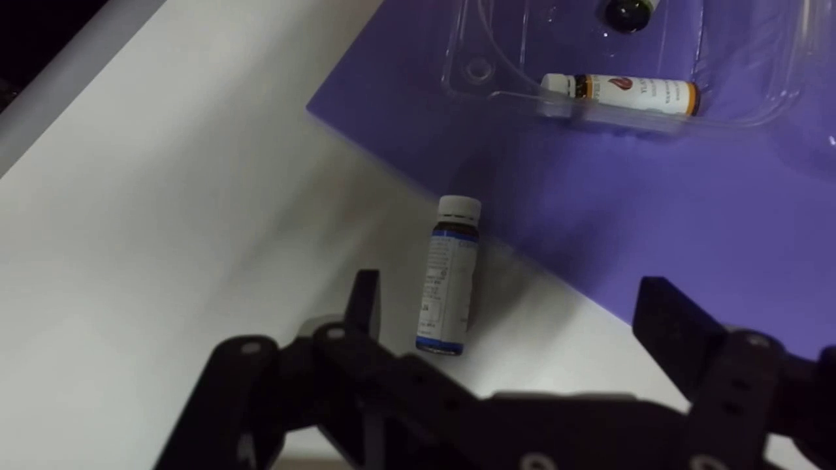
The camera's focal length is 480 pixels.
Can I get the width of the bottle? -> 0.9 in
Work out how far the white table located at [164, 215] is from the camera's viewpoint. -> 10.0 in
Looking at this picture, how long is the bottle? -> 3.1 in
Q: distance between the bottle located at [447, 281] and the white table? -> 6.0 in
